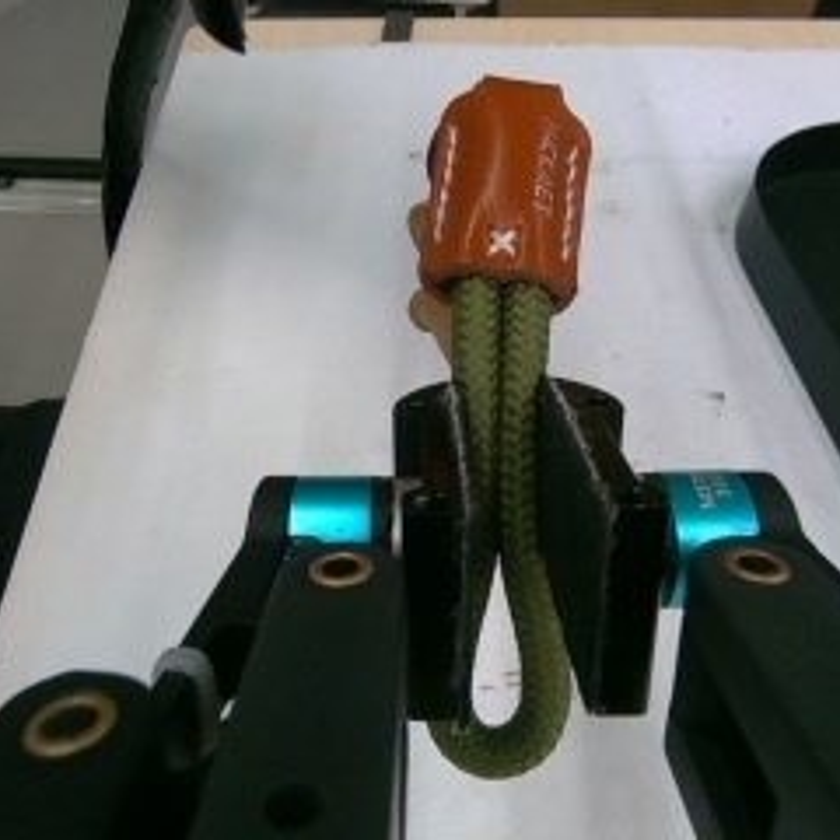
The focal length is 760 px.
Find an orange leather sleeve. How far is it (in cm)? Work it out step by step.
Location: (512, 148)
Edge pixels: (432, 183), (581, 200)
Span in the image = sqrt((581 - 432)^2 + (200 - 183)^2) = 150 px
True span ≈ 1.9 cm
Depth = focal length * true span / span in the image = 760 * 1.9 / 150 = 9.6 cm
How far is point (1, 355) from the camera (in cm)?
108.8
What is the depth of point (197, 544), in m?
0.259
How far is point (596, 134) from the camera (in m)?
0.436
